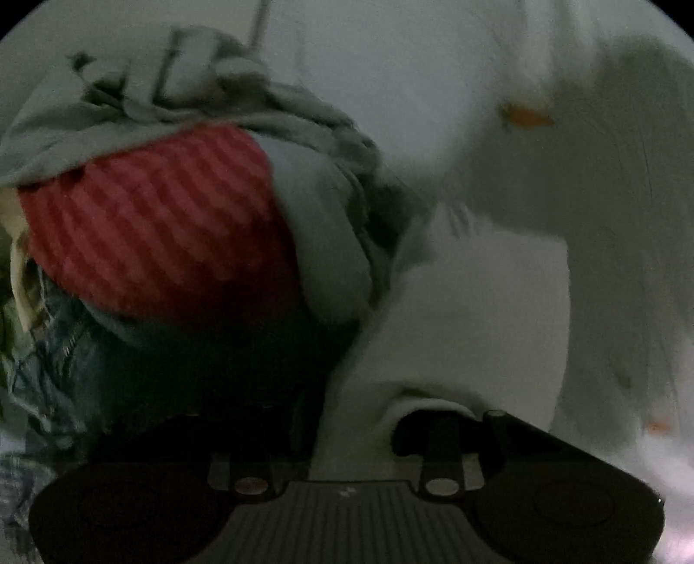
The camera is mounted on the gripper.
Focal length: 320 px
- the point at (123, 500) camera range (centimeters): 4.4
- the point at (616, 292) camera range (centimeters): 27.0
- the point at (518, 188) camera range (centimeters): 29.6
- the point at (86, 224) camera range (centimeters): 11.1
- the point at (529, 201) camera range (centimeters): 29.5
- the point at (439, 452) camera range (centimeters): 7.0
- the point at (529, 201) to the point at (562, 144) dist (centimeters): 7.8
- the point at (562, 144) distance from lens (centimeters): 24.4
